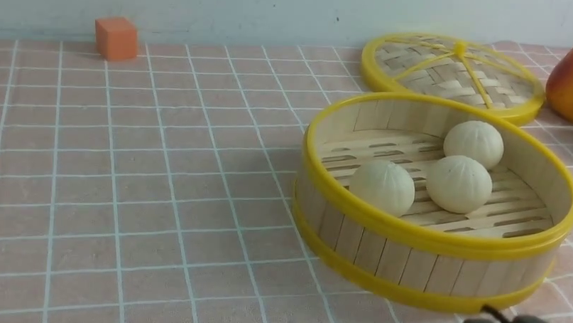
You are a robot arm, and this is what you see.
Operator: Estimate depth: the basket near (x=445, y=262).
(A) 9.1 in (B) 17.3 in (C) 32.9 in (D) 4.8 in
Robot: (B)
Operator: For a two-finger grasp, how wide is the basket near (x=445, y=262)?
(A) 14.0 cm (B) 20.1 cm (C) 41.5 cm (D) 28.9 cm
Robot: (B)
